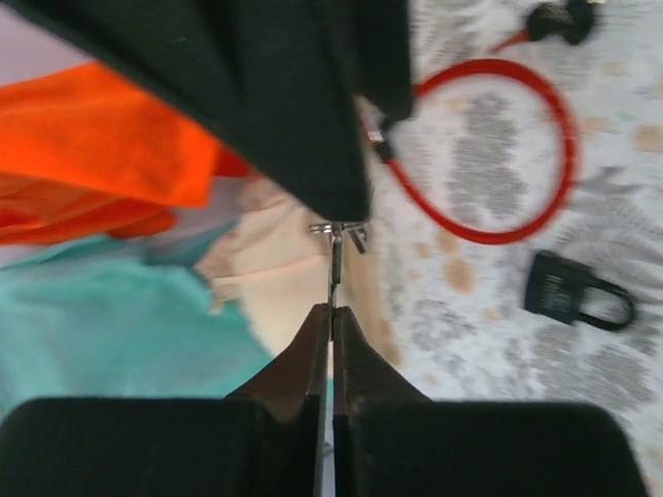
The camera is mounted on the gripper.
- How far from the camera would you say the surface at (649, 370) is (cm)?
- 35.2 centimeters
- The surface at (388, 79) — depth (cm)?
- 15.2 centimeters
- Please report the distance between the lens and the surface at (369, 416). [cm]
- 3.5 centimeters
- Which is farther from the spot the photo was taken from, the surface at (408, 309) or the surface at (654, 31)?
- the surface at (408, 309)
